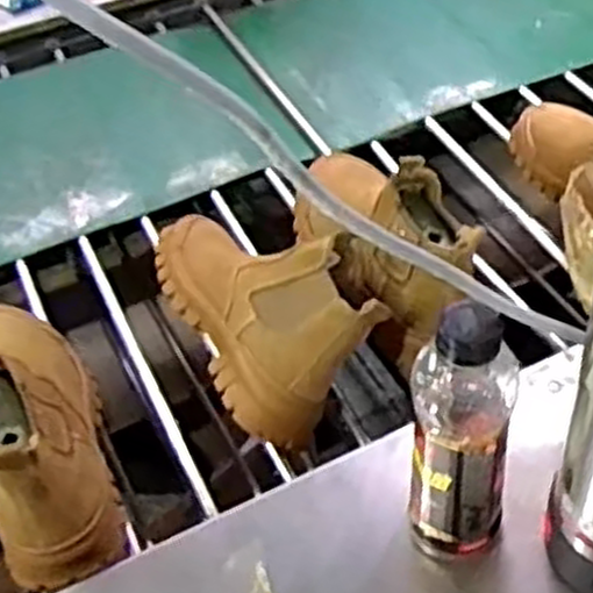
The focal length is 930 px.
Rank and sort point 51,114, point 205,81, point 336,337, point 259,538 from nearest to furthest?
point 205,81
point 259,538
point 336,337
point 51,114

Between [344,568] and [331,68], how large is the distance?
0.789 meters

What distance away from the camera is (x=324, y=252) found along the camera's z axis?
81.1cm

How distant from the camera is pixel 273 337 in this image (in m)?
0.804

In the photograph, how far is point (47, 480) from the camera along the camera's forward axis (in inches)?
26.16

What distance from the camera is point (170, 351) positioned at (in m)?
1.296

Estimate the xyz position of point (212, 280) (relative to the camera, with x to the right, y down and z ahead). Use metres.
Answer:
(-0.080, -0.015, 0.918)

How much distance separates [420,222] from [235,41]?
0.608 meters

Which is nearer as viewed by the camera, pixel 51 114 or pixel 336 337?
pixel 336 337

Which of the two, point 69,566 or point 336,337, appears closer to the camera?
point 69,566

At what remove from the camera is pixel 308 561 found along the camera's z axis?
0.686 m

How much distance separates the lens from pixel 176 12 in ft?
4.303

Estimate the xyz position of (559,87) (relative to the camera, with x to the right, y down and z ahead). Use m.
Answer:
(0.338, -0.268, 1.178)

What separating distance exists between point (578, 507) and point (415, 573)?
144 mm

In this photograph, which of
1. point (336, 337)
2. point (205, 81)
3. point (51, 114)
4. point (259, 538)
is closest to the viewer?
point (205, 81)

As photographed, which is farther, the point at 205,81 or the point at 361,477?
the point at 361,477

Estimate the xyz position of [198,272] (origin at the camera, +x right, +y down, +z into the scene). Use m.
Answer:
(-0.093, -0.022, 0.911)

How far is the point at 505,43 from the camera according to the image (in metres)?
1.341

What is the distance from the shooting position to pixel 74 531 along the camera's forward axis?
696 mm

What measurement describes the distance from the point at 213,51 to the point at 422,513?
0.828m

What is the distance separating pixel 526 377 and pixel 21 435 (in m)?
0.413

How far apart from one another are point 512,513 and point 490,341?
0.643ft

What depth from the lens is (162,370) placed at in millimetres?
1285
